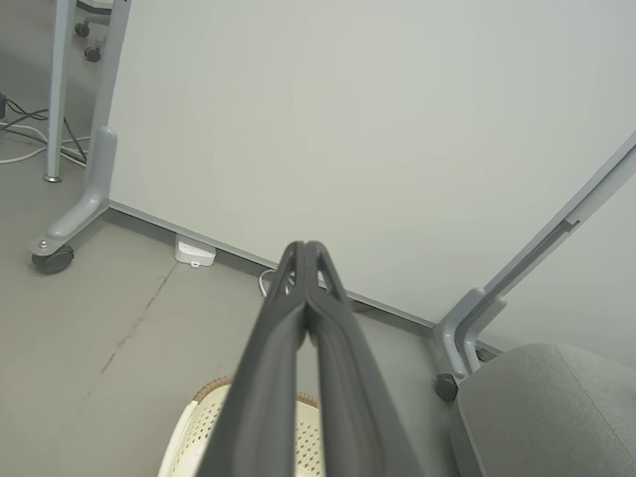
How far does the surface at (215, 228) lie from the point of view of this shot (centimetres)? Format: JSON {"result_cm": 76.6}
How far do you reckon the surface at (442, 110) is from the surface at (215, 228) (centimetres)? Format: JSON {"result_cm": 55.4}
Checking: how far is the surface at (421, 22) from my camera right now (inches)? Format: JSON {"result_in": 21.2}
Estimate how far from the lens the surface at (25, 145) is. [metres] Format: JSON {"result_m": 0.852}
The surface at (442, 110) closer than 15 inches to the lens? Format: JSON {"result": false}
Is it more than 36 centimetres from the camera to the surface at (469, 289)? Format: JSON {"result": true}
